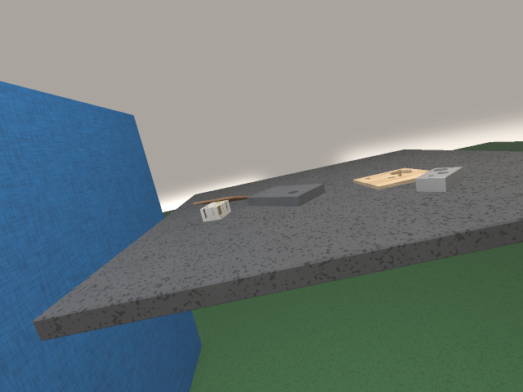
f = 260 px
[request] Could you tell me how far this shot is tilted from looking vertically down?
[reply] 79°
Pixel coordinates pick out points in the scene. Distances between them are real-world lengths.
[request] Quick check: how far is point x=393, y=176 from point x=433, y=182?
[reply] 6 inches
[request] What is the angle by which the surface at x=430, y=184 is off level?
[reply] 90°
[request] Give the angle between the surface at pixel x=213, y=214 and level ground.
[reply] 90°
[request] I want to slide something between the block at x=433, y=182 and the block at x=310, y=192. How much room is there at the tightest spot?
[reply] 8 inches
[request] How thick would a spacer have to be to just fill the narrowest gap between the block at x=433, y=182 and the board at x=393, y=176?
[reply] 1 inch
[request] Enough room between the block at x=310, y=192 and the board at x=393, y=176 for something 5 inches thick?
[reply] No
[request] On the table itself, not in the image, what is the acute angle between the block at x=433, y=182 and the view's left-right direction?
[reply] 37°
